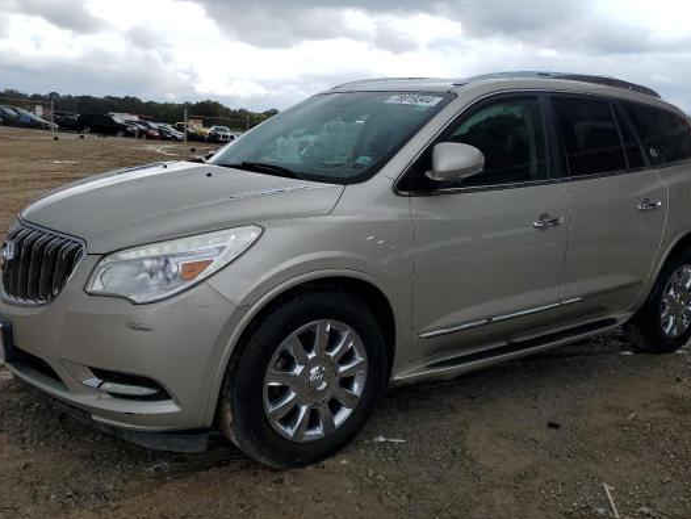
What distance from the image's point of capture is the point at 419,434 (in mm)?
3736

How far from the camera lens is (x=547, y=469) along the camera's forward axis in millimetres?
3424

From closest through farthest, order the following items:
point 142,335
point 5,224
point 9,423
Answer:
point 142,335 < point 9,423 < point 5,224

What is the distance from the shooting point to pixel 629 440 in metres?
3.80

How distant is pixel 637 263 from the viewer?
4.68 m

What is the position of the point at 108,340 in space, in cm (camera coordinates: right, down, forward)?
(-91, 31, 287)

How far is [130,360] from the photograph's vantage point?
2872 mm

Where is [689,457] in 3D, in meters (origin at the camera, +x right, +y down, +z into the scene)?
(1.70, 0.98, 3.62)

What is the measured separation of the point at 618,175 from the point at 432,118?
1.48 meters

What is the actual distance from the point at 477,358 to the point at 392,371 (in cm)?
55

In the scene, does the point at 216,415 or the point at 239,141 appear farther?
the point at 239,141

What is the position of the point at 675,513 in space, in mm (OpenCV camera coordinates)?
(1392, 1068, 3085)

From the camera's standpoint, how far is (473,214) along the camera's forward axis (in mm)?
3708

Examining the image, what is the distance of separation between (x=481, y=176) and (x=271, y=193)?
3.80ft

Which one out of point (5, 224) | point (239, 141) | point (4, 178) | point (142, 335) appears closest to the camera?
point (142, 335)

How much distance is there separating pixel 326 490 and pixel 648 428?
1898 mm

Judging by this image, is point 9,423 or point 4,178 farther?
point 4,178

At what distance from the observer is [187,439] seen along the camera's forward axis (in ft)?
10.0

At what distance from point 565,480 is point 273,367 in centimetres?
142

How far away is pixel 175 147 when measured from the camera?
29197 millimetres

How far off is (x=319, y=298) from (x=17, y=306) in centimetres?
129

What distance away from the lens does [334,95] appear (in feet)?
15.1

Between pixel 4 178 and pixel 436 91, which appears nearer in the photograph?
pixel 436 91
